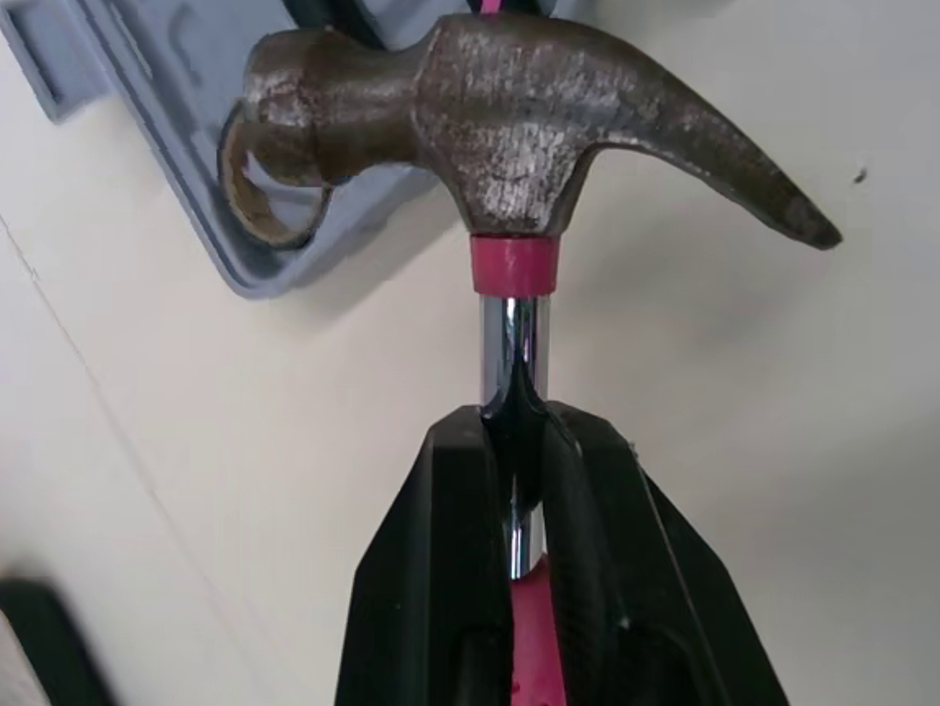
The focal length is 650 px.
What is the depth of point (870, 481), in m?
0.129
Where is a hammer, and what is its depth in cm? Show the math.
Position in the image: (484, 115)
Endpoints: (529, 238), (530, 18)
Apparent size = √((530 − 529)² + (238 − 18)²) = 220 px
True size ≈ 2.8 cm
Depth = focal length × true size ÷ apparent size = 650 × 2.8 ÷ 220 = 8.3 cm
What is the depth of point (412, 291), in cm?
16.9
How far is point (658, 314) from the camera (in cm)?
13.8
